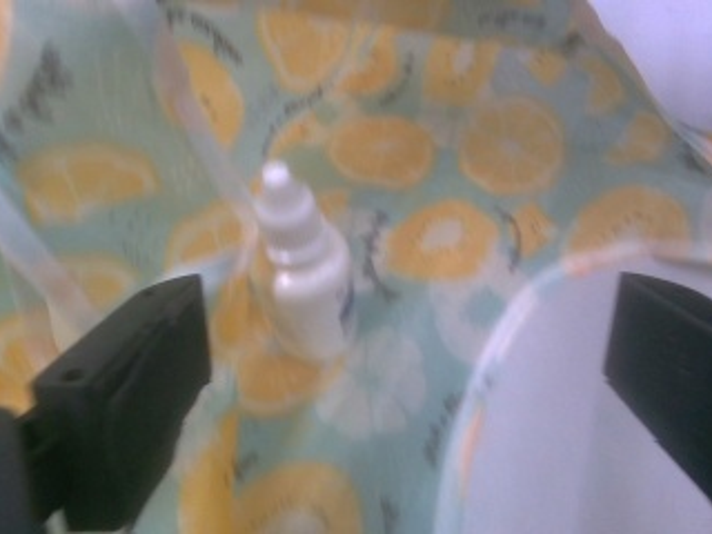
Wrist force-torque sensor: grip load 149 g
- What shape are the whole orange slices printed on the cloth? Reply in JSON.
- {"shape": "round"}
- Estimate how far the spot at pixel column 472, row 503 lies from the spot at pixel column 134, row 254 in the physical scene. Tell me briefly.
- Close to 0.159 meters.
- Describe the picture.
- A small white bottle stands on a green cloth printed with oranges, between two dark gripper fingers, with a pale curved-edged object at the lower right.
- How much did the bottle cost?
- I can't tell the bottle's price from a photo.
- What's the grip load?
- The grip load is 149 g.
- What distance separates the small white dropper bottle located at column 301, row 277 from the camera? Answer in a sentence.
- Its depth is about 0.139 meters.
